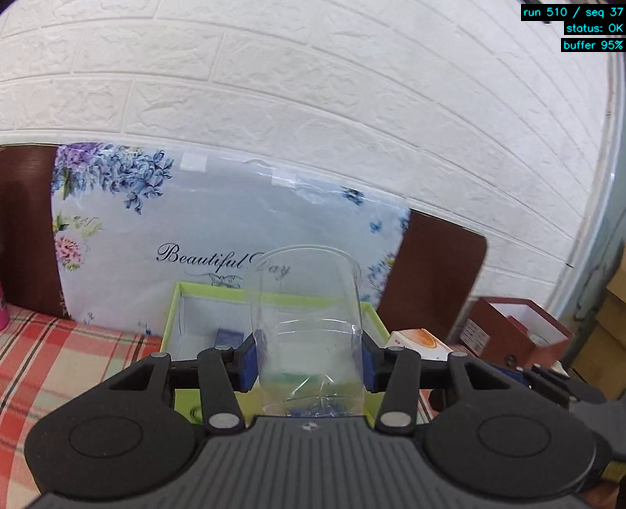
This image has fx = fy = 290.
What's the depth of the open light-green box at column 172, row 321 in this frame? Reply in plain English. The estimated depth of the open light-green box at column 172, row 321 from the camera is 29.0 cm.
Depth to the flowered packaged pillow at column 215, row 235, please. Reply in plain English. The range from the camera to the flowered packaged pillow at column 215, row 235 is 33.9 cm.
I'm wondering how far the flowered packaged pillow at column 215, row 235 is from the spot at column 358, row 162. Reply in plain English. The actual distance between the spot at column 358, row 162 and the flowered packaged pillow at column 215, row 235 is close to 20.7 cm.
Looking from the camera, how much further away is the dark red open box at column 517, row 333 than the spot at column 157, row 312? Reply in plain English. With the spot at column 157, row 312 set to zero depth, the dark red open box at column 517, row 333 sits at 6.9 cm.
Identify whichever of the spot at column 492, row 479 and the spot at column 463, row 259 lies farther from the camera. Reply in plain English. Of the spot at column 492, row 479 and the spot at column 463, row 259, the one with the larger depth is the spot at column 463, row 259.
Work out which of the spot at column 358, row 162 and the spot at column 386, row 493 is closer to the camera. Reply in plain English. For the spot at column 358, row 162 versus the spot at column 386, row 493, closer to the camera is the spot at column 386, row 493.
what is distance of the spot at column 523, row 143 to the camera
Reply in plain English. The spot at column 523, row 143 has a depth from the camera of 41.6 cm.
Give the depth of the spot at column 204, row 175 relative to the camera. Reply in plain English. The camera sees the spot at column 204, row 175 at a depth of 30.5 cm.
